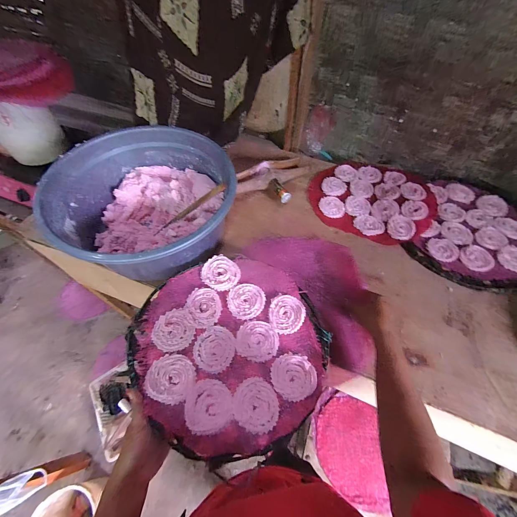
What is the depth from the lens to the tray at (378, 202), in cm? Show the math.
Edge pixels: (309, 182), (434, 220)
Real span across the view ≈ 40.2 cm
Apparent span = sqrt((434 - 309)^2 + (220 - 182)^2) = 131 px
Focal length ≈ 240 px
Distance = focal length * real span / apparent span = 240 * 40.2 / 131 = 73.6 cm
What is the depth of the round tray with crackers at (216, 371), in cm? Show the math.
Edge pixels: (225, 255), (225, 463)
Real span across the view ≈ 38.5 cm
Apparent span = 463 - 255 = 208 px
Distance = focal length * real span / apparent span = 240 * 38.5 / 208 = 44.4 cm
